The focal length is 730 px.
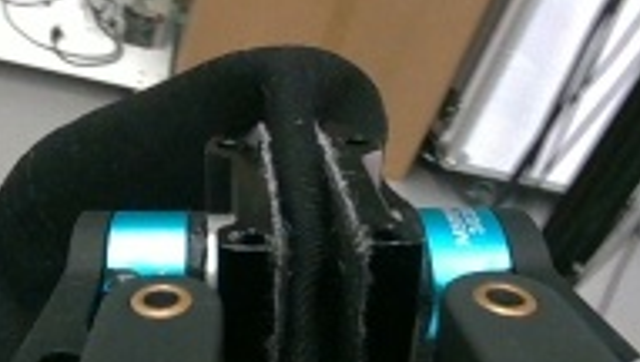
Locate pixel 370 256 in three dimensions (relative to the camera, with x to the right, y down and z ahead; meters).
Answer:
(0.005, 0.008, 0.084)

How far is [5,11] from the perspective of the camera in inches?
82.10

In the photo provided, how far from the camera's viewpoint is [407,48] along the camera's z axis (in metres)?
2.00

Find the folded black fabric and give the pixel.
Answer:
(303,172)

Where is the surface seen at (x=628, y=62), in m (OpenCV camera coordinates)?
(0.640, -0.254, 1.639)

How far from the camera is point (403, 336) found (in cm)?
8.7

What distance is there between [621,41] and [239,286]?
5.513 feet

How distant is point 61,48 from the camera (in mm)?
2029

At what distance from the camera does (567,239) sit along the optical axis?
149.5 centimetres

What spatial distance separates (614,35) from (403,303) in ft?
5.43

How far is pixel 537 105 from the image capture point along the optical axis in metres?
2.12

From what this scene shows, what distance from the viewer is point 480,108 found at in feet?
6.88

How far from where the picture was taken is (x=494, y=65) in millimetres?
2032
